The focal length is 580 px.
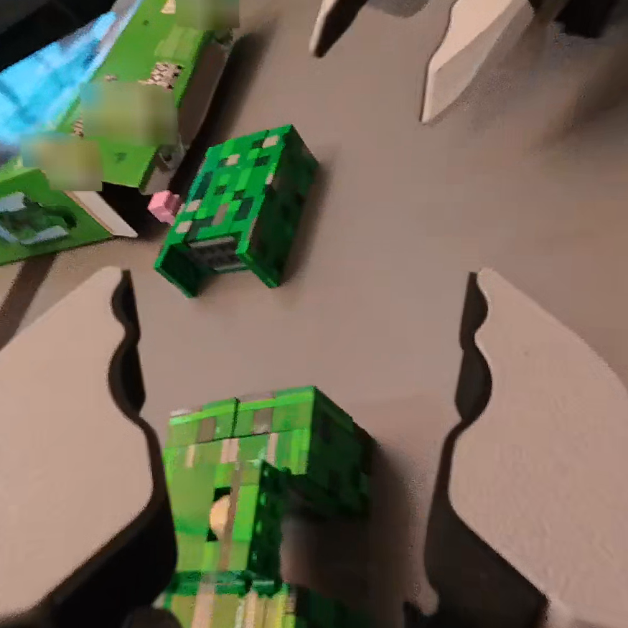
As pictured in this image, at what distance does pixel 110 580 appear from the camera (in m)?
0.07

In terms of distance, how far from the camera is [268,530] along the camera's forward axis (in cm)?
17.1

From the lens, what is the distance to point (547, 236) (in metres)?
0.25

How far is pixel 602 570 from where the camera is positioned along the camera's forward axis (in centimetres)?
6.6

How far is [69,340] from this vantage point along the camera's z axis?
9.9 cm

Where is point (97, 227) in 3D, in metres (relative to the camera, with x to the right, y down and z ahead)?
(-0.163, -0.065, 0.427)

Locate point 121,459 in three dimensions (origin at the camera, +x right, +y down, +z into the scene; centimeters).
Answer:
(-2.6, 2.0, 7.7)

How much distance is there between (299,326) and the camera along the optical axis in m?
0.29

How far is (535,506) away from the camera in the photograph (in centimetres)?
7.3

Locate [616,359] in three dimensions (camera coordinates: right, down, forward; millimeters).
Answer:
(105, 16, 207)

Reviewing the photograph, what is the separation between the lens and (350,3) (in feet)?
0.90

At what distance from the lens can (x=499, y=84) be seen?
31.7 cm
